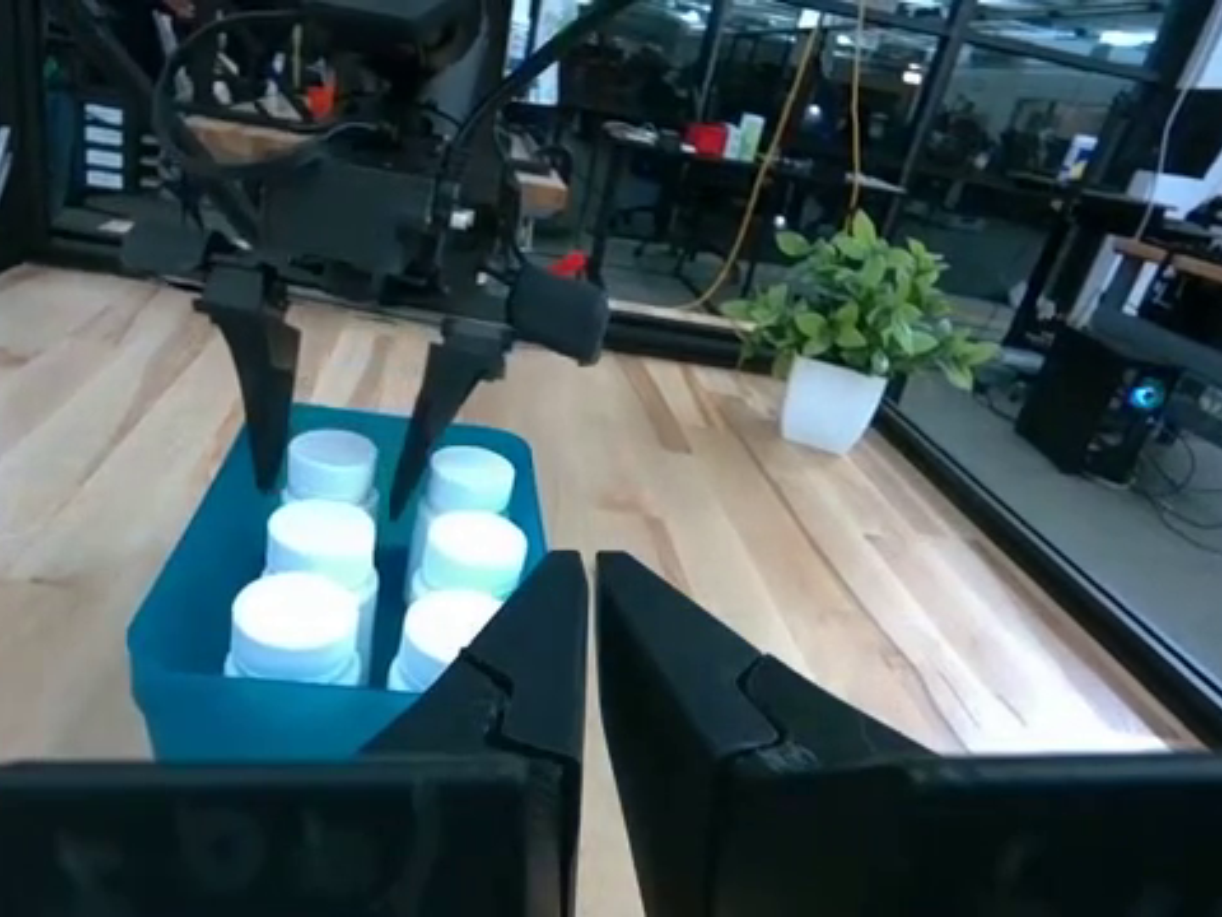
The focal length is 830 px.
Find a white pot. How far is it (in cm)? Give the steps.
Location: (833, 396)
Opposite edges: (786, 396), (872, 419)
Size in pixels = sqrt((872 - 786)^2 + (419 - 396)^2) = 89 px
True size ≈ 6.2 cm
Depth = focal length * true size / size in pixels = 830 * 6.2 / 89 = 57.8 cm
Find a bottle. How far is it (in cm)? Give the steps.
Location: (291, 607)
Opposite edges: (234, 621), (355, 632)
Size in pixels = sqrt((355 - 234)^2 + (632 - 621)^2) = 121 px
True size ≈ 3.2 cm
Depth = focal length * true size / size in pixels = 830 * 3.2 / 121 = 22.0 cm
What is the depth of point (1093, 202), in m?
3.430
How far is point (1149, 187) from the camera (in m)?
3.481
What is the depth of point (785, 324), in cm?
58.7
